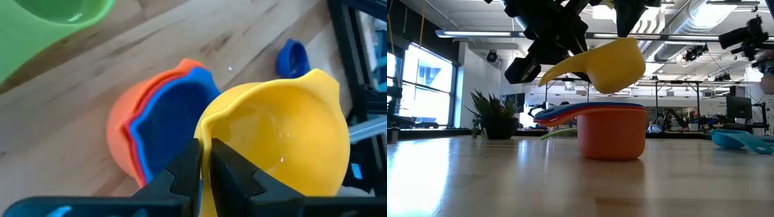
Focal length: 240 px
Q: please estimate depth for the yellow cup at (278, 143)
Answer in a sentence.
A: The yellow cup at (278, 143) sits about 13.6 centimeters away.
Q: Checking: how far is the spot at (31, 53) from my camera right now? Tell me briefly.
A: Looks like 12.0 centimeters.
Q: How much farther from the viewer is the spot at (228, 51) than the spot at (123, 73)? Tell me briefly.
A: Just about 7.4 centimeters.
